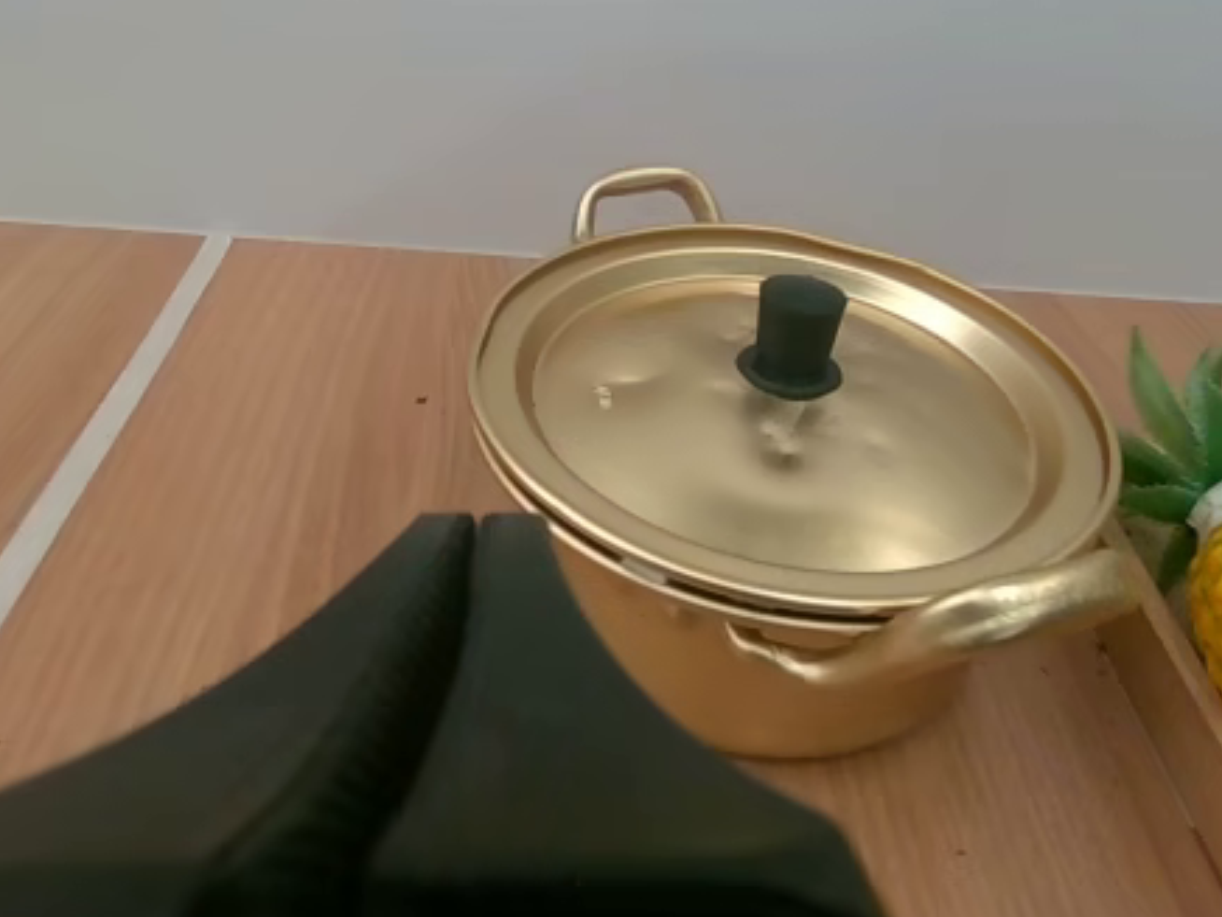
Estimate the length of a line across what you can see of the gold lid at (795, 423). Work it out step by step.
Actual size ≈ 16.5 cm
Opposite edges: (496, 307), (1088, 538)
Size in the image = √((1088 - 496)² + (538 - 307)²) = 635 px
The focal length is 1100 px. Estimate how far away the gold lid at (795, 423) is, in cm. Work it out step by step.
Depth = focal length · actual size / size in the image = 1100 · 16.5 / 635 = 28.6 cm
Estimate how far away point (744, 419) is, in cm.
27.2
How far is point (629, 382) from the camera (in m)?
0.289
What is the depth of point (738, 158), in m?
0.479
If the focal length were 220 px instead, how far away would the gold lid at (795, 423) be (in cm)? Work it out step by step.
Depth = focal length · actual size / size in the image = 220 · 16.5 / 635 = 5.7 cm
